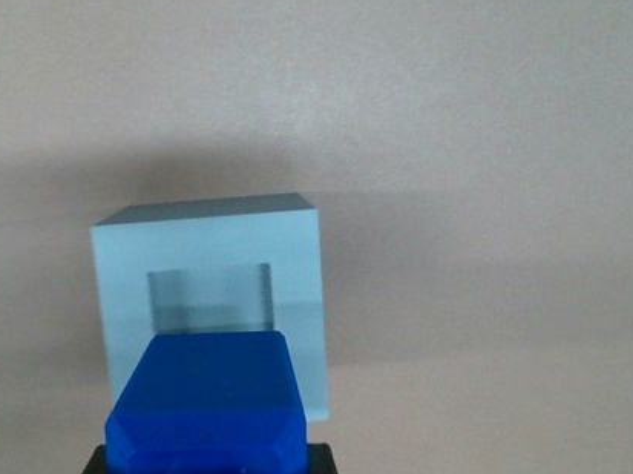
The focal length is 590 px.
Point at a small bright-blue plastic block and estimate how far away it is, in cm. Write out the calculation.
Pixel: (206, 427)
Opposite edges: (110, 471), (307, 465)
Apparent span = sqrt((307 - 110)**2 + (471 - 465)**2) = 197 px
True span ~ 4.4 cm
Depth = focal length * true span / apparent span = 590 * 4.4 / 197 = 13.2 cm
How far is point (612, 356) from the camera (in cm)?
32.9
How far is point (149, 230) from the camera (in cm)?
23.3
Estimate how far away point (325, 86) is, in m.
0.30
